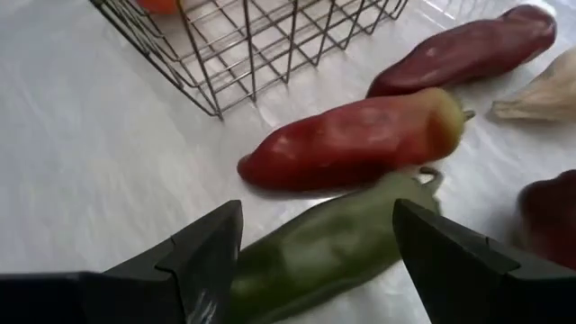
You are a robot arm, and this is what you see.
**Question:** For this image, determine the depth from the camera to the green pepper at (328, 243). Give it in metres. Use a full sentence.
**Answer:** The estimated depth of the green pepper at (328, 243) from the camera is 0.130 metres.

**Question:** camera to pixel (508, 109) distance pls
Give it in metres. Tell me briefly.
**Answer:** The camera is separated from pixel (508, 109) by 0.179 metres.

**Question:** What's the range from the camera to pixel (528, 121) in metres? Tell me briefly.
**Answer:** The camera's distance to pixel (528, 121) comes out to 0.186 metres.

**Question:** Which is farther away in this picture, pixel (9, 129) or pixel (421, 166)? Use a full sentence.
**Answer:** Between pixel (9, 129) and pixel (421, 166), the object deeper in the scene is pixel (9, 129).

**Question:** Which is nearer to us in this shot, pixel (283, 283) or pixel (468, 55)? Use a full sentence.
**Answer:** Comparing how far pixel (283, 283) and pixel (468, 55) are from the camera, the nearer is pixel (283, 283).

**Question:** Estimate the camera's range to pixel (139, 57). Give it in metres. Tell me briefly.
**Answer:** The distance between the lens and pixel (139, 57) is 0.222 metres.

